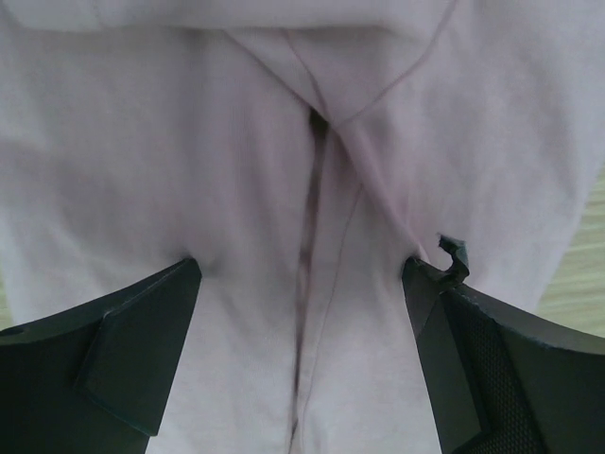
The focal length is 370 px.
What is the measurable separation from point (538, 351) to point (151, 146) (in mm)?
121

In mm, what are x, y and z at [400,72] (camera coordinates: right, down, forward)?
(31, -49, 118)

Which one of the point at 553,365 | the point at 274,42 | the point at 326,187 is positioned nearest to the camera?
the point at 553,365

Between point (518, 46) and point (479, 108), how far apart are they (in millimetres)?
21

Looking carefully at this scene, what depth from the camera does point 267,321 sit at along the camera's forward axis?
0.511 ft

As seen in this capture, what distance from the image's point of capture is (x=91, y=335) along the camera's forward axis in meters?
0.080

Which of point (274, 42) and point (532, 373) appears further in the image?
point (274, 42)

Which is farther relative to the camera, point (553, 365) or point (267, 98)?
point (267, 98)

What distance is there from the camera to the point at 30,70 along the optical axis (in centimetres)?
11.4

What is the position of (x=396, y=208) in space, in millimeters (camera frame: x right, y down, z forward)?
(34, -7, 136)

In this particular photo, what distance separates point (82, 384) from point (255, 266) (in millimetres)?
75

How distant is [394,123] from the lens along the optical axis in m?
0.124

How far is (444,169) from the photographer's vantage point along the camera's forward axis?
13.5cm

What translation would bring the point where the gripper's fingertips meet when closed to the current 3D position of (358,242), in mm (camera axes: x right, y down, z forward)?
(24, -12, -6)

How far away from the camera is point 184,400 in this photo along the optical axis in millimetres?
170

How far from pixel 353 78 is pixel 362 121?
1.4cm

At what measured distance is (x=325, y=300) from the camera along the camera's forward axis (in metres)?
0.153

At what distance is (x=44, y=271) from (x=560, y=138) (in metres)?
0.196

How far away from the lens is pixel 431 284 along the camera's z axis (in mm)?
122

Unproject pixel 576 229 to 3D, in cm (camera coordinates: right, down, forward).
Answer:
(11.2, 0.1, 15.1)

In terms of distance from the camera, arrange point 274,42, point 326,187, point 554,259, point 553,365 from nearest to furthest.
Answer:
point 553,365
point 274,42
point 326,187
point 554,259

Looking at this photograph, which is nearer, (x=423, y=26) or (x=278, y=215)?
(x=423, y=26)

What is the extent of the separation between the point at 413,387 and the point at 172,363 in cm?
11.1

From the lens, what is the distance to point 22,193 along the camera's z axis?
4.96 inches

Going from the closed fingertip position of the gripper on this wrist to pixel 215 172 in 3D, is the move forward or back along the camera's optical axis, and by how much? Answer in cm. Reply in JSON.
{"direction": "back", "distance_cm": 2.2}

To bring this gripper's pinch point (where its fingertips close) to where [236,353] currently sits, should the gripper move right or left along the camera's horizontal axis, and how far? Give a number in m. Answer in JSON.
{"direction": "left", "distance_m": 0.027}

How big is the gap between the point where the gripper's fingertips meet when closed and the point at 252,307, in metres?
0.024
